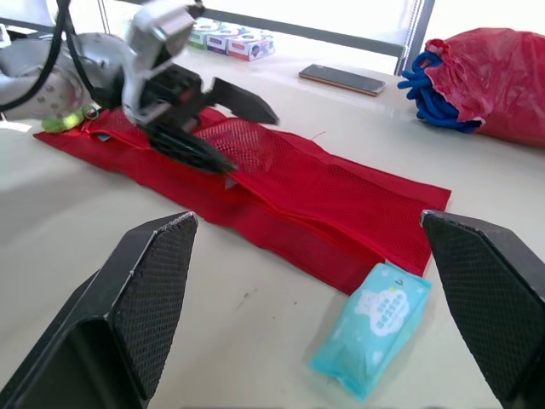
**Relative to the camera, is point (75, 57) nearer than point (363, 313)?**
No.

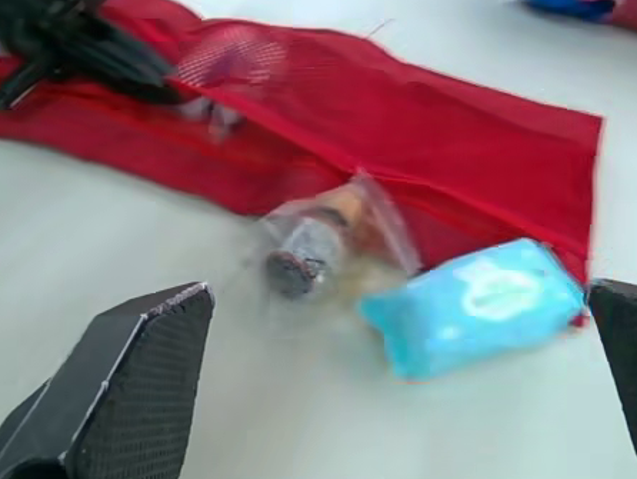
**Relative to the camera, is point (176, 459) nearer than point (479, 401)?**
Yes.

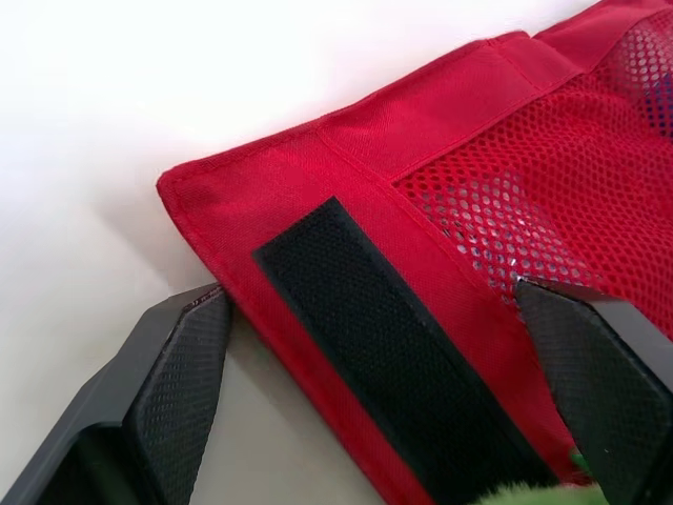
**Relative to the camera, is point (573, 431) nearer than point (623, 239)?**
Yes.

